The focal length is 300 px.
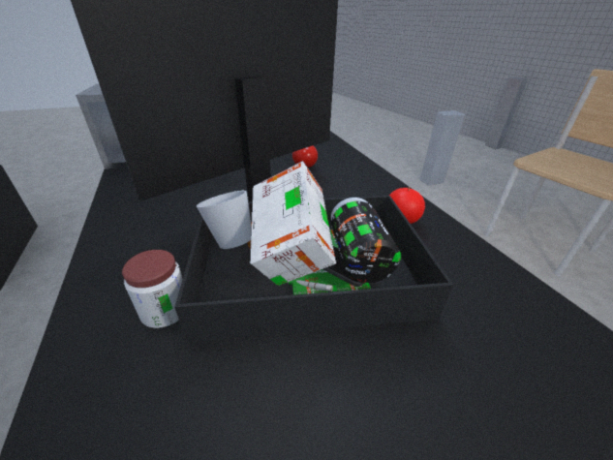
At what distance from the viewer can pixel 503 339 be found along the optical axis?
44.8 cm

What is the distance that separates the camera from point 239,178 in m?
0.863

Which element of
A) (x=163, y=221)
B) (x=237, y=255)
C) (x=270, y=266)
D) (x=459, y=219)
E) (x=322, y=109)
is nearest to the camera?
(x=270, y=266)

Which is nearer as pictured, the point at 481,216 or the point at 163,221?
the point at 163,221

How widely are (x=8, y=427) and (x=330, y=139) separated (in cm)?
139.3

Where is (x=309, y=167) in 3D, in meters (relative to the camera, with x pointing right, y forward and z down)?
(0.008, 0.917, -0.190)

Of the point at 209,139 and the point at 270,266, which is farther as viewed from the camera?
the point at 209,139

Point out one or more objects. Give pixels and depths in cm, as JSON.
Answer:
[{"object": "jar", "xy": [363, 241], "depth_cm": 42.7}, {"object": "box", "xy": [290, 227], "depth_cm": 41.6}, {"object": "cup", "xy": [228, 218], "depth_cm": 47.4}]

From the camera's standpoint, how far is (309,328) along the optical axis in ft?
1.476

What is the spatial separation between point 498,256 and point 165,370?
0.614 metres

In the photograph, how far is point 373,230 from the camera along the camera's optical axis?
17.41 inches

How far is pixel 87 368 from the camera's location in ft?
1.310

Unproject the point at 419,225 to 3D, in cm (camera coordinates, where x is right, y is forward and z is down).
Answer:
(25.4, 68.8, -1.1)

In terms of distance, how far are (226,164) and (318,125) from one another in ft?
0.926

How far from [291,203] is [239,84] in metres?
0.300

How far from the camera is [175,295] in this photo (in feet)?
1.430

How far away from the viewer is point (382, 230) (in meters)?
0.451

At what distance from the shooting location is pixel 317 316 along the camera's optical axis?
1.428 feet
